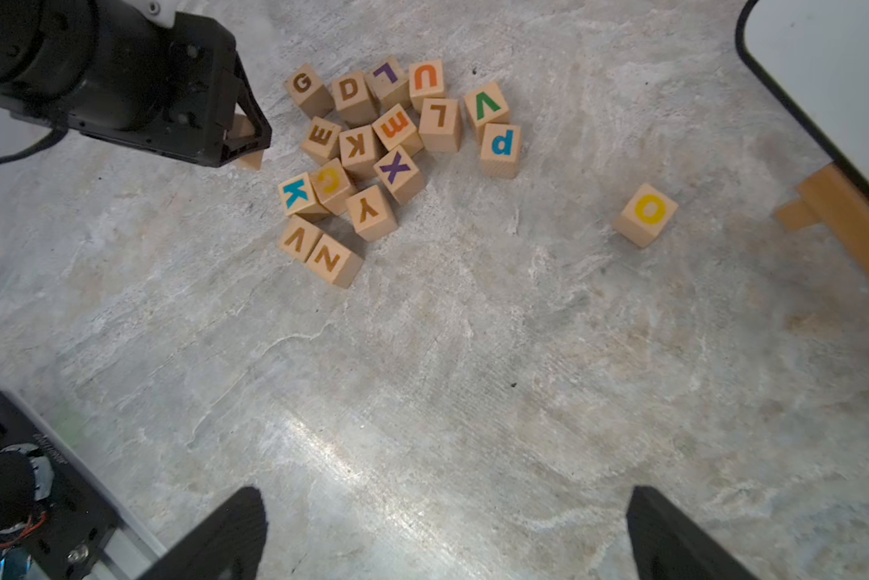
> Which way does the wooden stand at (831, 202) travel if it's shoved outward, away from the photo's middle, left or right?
Right
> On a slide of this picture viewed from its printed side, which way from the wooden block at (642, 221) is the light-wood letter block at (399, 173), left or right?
Left
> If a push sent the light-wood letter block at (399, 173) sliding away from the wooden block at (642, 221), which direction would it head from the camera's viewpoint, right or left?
Left
